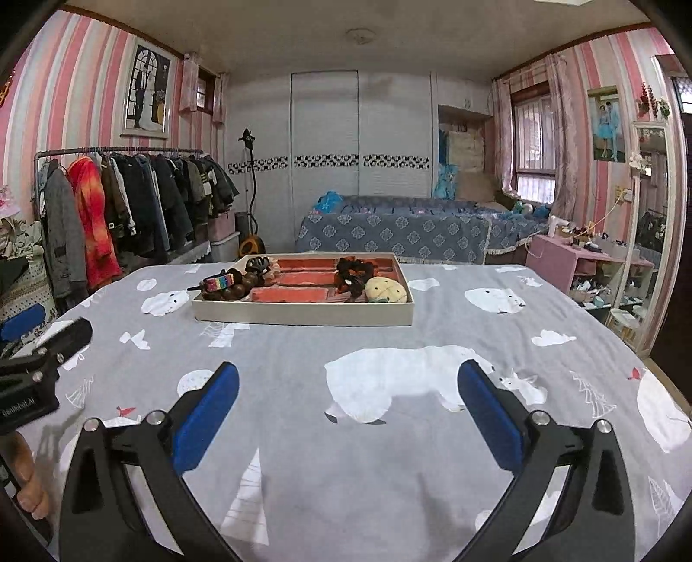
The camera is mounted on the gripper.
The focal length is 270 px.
Query: Report the depth value at the surface at (443, 422). [mm] Number only.
Result: 196
Query: the depth at the surface at (419, 469)? [mm] Number only.
Result: 155
Query: Judging by depth only, is the surface at (348, 82) nearer to the viewer than the surface at (391, 472)? (Y/N)
Result: N
